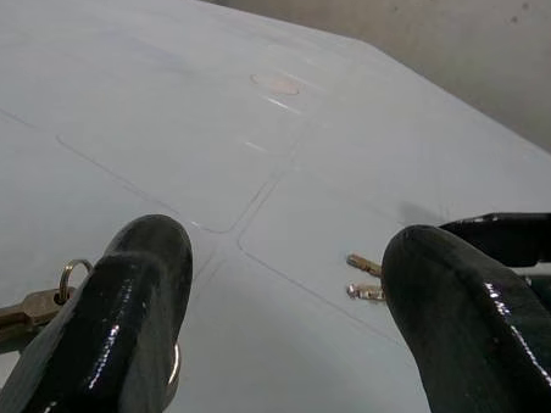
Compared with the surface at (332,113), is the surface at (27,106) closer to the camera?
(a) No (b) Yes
(b) Yes
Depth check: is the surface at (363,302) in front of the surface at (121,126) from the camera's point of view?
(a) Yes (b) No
(a) Yes
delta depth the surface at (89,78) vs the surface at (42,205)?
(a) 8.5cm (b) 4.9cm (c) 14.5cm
(c) 14.5cm
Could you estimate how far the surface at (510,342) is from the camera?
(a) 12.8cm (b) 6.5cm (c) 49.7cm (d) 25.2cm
(b) 6.5cm
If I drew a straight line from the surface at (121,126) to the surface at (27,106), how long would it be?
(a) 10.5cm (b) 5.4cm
(b) 5.4cm
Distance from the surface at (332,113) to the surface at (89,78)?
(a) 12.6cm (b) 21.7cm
(b) 21.7cm
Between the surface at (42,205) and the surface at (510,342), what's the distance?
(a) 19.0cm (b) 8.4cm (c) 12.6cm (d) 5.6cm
(a) 19.0cm
